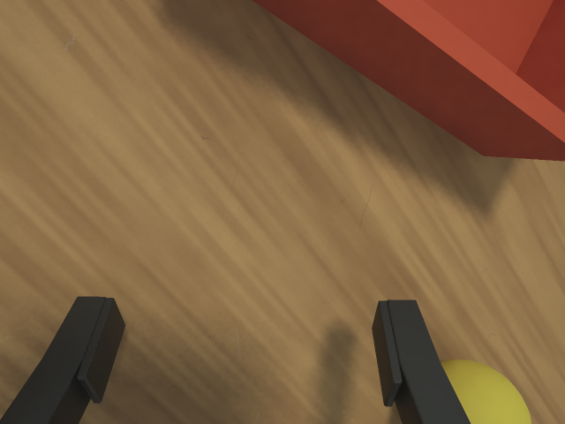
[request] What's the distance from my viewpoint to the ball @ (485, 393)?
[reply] 13.9 centimetres
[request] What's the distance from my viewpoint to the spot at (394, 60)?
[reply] 12.0 centimetres
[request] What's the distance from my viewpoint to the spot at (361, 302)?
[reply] 15.6 centimetres
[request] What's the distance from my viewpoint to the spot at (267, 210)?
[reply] 14.0 centimetres
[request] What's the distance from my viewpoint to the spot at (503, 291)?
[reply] 17.4 centimetres
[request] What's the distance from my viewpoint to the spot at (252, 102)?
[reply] 13.2 centimetres
